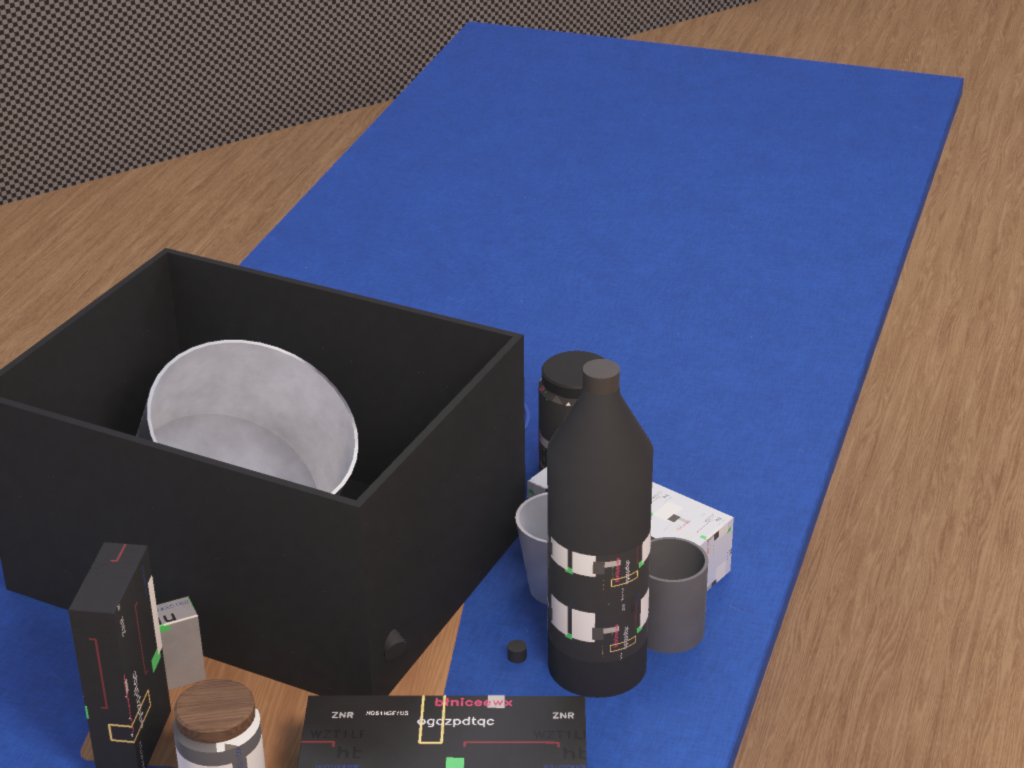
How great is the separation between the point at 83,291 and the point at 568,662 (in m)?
2.786

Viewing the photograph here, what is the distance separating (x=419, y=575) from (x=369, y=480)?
278 mm

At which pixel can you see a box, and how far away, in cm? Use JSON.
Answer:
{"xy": [120, 657], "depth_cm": 151.9}

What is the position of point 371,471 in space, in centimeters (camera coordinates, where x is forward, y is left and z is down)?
(193.5, 14.2, 8.8)

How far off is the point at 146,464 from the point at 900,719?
173.5 centimetres

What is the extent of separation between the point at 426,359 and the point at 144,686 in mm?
428

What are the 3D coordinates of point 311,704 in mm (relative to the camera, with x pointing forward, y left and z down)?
(1577, 165, 264)

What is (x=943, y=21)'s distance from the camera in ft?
18.047

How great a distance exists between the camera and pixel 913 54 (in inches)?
208.61

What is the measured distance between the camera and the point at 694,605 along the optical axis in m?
1.703

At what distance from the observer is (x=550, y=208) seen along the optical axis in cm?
246.8

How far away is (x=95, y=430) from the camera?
1643 mm

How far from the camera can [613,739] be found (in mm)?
1630

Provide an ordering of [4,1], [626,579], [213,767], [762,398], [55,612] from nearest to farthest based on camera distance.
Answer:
[213,767] → [626,579] → [55,612] → [762,398] → [4,1]

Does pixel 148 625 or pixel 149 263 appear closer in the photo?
pixel 148 625

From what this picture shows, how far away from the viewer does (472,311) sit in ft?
7.373

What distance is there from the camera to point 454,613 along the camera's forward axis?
1772 millimetres

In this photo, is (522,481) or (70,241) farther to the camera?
(70,241)

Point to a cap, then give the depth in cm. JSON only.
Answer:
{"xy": [517, 651], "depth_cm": 170.9}
